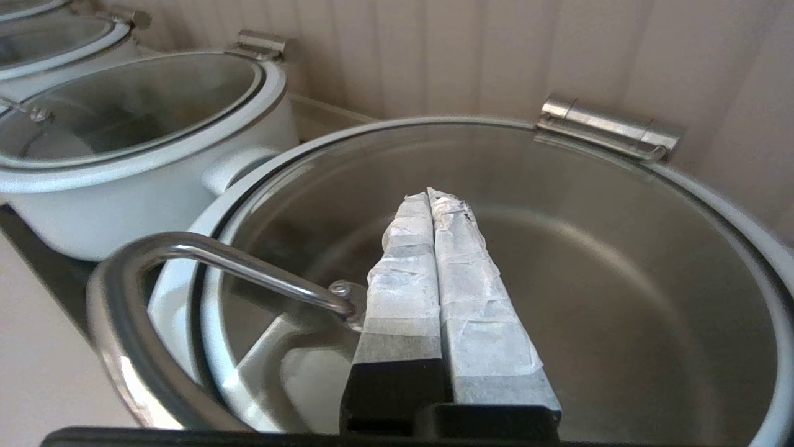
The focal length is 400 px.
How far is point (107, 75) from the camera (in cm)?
52.0
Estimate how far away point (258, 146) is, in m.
0.425
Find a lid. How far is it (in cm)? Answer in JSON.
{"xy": [133, 106], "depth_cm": 53.3}
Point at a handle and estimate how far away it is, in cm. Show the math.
Position in the image: (230, 168)
Opposite edges: (205, 187), (262, 146)
Span in the image = √((262 − 205)² + (187 − 146)²) = 70 px
Physical span ≈ 6.8 cm
Depth = focal length × physical span / span in the image = 400 × 6.8 / 70 = 38.9 cm
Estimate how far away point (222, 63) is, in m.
0.531
